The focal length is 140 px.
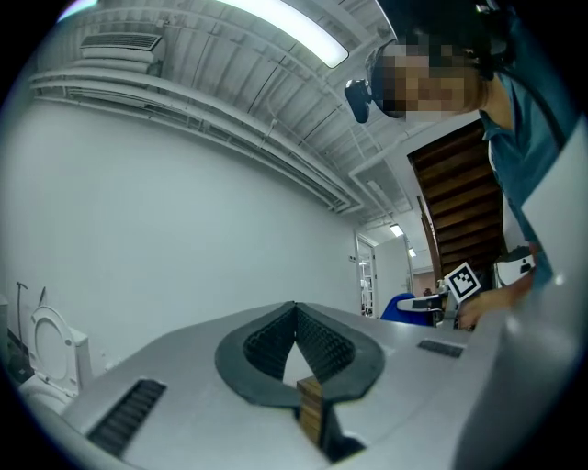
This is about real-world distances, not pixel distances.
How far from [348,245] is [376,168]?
1.30 meters

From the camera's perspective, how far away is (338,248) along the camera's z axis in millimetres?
2053

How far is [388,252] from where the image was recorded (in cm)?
259.3

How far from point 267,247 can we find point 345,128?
1.58 metres

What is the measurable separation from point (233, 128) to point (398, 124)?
1.77 metres

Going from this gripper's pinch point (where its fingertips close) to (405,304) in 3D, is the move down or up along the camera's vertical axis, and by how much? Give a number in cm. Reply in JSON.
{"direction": "down", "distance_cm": 10.9}

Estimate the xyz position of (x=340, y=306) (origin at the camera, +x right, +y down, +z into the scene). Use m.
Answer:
(0.647, 0.987, 1.746)

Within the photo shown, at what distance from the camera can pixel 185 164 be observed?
1005 mm

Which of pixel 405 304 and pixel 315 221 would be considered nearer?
pixel 405 304

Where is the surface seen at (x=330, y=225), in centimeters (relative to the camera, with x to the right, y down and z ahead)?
(56.1, -14.9, 208.0)

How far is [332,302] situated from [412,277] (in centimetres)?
169.2

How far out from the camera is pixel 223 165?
49.41 inches

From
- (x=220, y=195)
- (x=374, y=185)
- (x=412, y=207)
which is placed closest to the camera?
(x=220, y=195)

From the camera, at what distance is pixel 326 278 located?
1718 mm

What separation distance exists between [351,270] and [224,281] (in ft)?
6.14

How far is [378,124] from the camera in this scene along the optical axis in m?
1.17

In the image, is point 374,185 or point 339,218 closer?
point 374,185

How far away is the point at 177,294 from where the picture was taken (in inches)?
30.32

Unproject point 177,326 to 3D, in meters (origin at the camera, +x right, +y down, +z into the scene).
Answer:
(-0.812, 0.642, 0.697)

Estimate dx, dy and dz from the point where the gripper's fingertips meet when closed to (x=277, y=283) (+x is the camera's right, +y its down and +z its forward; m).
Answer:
(-0.166, 0.408, 1.169)

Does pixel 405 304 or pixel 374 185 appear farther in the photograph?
pixel 374 185

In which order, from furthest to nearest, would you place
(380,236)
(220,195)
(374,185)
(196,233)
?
(380,236)
(374,185)
(220,195)
(196,233)

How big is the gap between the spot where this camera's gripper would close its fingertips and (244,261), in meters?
1.14

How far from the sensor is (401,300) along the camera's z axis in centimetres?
27.2

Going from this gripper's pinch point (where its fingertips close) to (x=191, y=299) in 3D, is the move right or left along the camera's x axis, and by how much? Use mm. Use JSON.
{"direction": "left", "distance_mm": 745}

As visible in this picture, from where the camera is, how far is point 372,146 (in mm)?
1441

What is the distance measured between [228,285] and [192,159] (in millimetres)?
1222
